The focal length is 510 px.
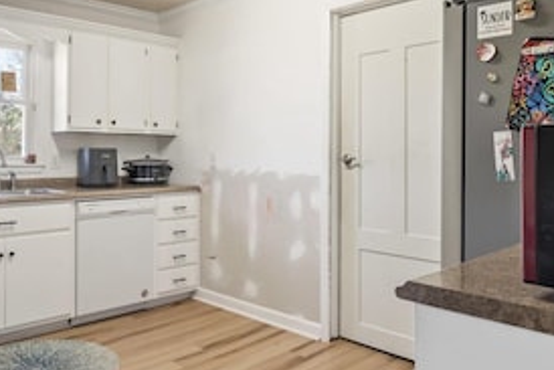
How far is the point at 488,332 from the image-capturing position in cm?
87

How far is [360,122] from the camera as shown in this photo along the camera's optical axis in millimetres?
3115

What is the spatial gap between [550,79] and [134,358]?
7.91 feet

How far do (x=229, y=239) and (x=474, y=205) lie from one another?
2.42 m

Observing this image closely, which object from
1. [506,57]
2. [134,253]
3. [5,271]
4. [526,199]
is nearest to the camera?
[526,199]

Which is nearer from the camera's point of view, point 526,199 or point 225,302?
point 526,199

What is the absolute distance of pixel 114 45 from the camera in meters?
3.72

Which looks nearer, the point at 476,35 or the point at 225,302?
the point at 476,35

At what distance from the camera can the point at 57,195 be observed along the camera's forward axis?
10.6 ft

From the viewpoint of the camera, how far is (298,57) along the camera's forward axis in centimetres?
327

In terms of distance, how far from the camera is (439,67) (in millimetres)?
2704

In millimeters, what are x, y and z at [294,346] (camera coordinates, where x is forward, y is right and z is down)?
(3138, 83, 934)

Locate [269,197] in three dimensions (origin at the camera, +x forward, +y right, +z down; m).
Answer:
(3.49, -0.06, 0.06)

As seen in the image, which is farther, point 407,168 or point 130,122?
point 130,122

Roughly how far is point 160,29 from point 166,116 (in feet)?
2.79

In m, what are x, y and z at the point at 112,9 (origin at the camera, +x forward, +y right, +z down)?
(4.05, -1.39, -1.48)

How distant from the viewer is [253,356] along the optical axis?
2963 millimetres

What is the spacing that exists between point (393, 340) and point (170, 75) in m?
2.57

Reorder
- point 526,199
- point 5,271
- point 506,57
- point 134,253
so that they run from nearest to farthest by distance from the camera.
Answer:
point 526,199
point 506,57
point 5,271
point 134,253

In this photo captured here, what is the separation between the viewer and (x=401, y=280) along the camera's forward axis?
9.96 ft

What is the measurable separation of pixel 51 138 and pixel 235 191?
1.45 metres

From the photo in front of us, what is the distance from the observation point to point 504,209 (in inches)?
59.9

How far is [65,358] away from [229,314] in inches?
47.4
